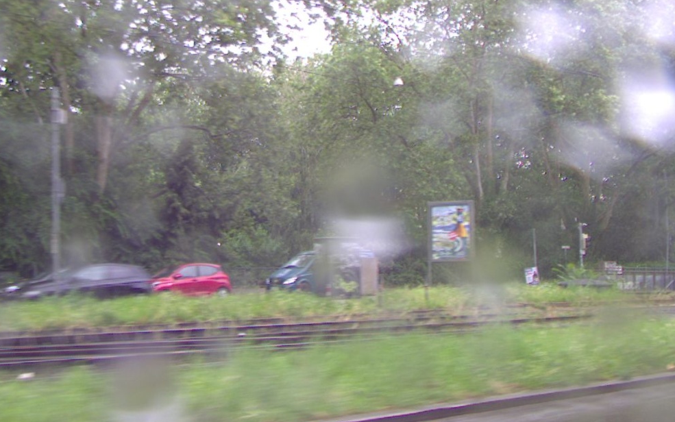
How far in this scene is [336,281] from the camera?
772 inches

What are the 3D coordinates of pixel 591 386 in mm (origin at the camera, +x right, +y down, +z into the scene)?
(2803, 1902, 8065)

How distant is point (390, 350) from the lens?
7661 mm

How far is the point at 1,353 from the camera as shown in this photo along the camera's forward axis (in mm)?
8885

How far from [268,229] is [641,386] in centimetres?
5812

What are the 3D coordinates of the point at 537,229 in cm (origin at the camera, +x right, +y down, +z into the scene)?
(1426, 133, 5206)

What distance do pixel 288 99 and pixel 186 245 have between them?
1636cm

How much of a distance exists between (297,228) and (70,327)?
4940 centimetres

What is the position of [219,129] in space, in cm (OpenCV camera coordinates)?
(-529, -349, 2974)

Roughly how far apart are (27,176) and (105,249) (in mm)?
6034

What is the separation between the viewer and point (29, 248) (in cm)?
2545

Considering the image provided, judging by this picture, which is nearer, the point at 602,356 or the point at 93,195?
the point at 602,356

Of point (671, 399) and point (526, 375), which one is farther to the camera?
point (671, 399)

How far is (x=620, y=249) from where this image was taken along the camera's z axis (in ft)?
197

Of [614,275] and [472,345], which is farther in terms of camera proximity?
[614,275]

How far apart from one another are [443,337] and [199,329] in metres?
7.00

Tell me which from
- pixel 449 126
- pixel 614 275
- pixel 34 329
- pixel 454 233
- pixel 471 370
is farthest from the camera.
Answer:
pixel 449 126

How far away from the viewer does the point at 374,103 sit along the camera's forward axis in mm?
44069

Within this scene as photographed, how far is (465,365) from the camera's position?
748 cm

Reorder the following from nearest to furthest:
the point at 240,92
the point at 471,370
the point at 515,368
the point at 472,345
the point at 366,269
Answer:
the point at 471,370
the point at 515,368
the point at 472,345
the point at 366,269
the point at 240,92

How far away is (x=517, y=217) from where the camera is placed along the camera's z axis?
52578mm

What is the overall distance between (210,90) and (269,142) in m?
6.80

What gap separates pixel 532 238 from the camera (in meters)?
51.9
